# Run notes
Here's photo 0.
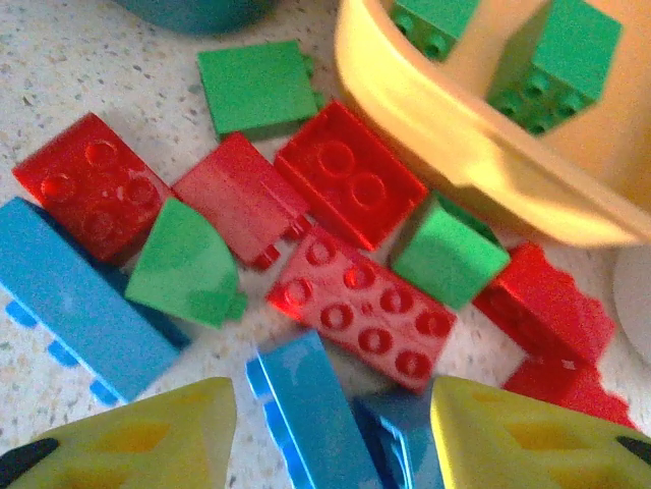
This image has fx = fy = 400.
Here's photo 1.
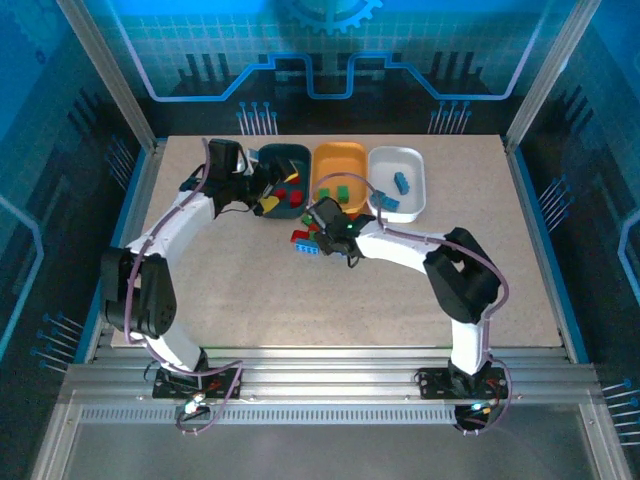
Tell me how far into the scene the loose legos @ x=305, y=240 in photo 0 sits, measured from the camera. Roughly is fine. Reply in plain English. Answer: The camera is 0.14 meters from the loose legos @ x=305, y=240 in photo 0.
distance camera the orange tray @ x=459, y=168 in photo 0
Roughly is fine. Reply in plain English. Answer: Around 0.14 meters.
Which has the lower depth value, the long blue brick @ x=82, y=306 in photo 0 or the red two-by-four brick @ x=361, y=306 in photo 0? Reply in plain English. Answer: Pretty sure it's the long blue brick.
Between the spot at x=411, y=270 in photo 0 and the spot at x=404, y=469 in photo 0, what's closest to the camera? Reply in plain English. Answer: Should be the spot at x=404, y=469 in photo 0.
